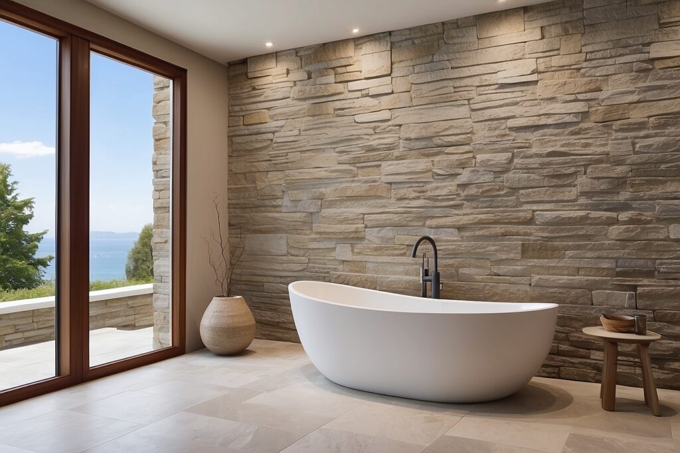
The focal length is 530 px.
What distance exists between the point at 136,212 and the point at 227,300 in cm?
100

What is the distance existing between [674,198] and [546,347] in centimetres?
132

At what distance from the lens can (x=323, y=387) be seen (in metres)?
3.43

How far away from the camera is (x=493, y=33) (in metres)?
3.92

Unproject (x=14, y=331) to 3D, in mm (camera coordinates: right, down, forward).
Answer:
(-1947, 631, 3139)

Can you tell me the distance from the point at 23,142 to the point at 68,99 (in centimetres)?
45

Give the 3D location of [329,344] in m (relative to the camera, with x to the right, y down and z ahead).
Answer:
(-0.07, 0.75, 3.34)

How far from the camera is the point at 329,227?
4566 mm

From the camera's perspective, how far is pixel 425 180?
4.14 meters

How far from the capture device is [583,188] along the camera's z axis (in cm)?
361

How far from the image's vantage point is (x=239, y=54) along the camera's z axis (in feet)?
15.8

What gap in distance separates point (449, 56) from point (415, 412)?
8.67ft

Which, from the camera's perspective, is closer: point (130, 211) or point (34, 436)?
point (34, 436)

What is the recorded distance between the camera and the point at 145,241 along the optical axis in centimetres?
417

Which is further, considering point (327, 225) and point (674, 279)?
point (327, 225)

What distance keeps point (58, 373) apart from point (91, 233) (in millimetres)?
958

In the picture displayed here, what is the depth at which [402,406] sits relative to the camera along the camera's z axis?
3.07 m

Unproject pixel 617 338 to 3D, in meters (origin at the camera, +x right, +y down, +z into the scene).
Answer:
(1.54, 0.62, 2.91)

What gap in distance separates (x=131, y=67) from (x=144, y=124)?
45cm

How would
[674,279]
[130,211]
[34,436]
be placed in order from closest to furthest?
[34,436]
[674,279]
[130,211]

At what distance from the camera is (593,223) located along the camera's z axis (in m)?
3.58

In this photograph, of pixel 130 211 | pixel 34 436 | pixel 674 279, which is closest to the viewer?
pixel 34 436
